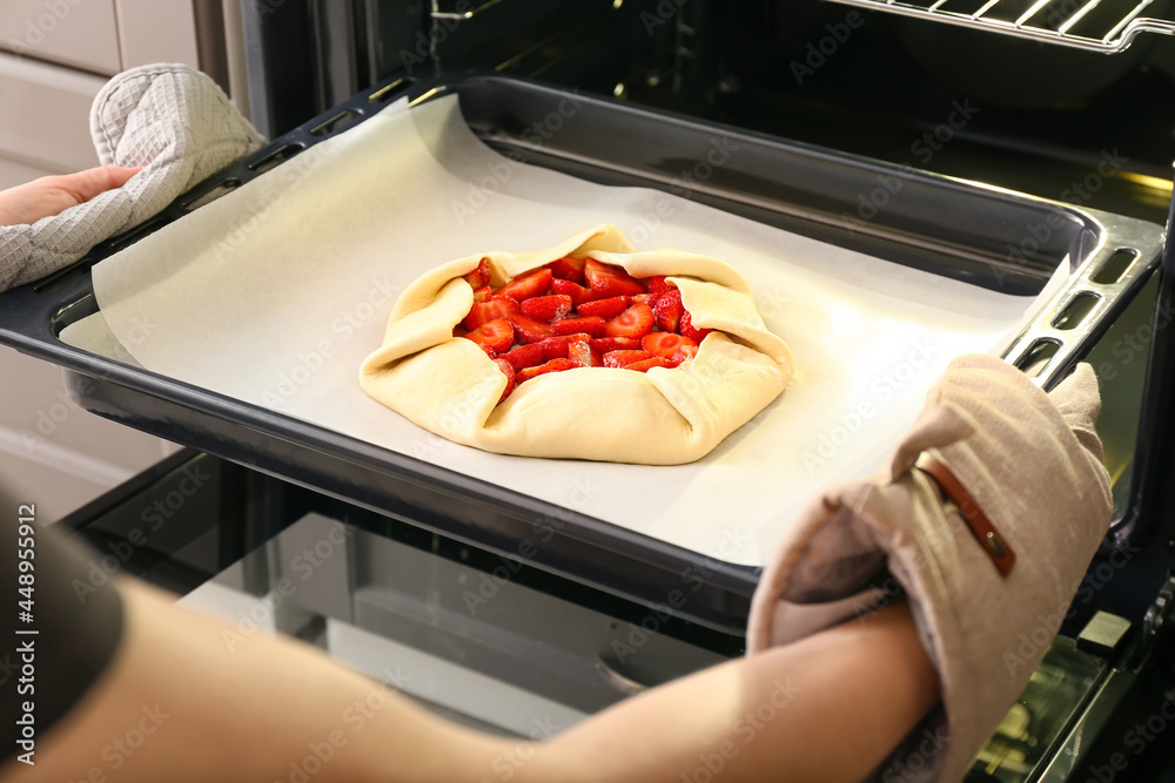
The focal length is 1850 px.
Operator: Between the pastry dough at <582, 395> and the spot at <441, 48>, which is further from where the shot was taken?
Robot: The spot at <441, 48>.
Operator: Between the spot at <510, 233> and the spot at <608, 177>, how far is it? Roughly is fine.
Robot: 7 centimeters.
Operator: How far is the strawberry filling at <578, 319> from where the picture was taken? Roughly is fine.
Robot: 87 centimeters.
Operator: What depth does the camera see the spot at <510, 233> at? Roughly is fine.
Robot: 94 centimeters.
Operator: what is distance of the spot at <608, 177> to the camera
Roughly is fine.
Robot: 97 centimeters.
Operator: Give me the range from the camera to the spot at <1095, 177>. Roughly is fine.
Robot: 91 centimeters.
Operator: How much distance lies between the pastry dough at <582, 395> and the strawberry filling at <578, 319>, point to point? Roughly is fine.
Robot: 8 centimeters.
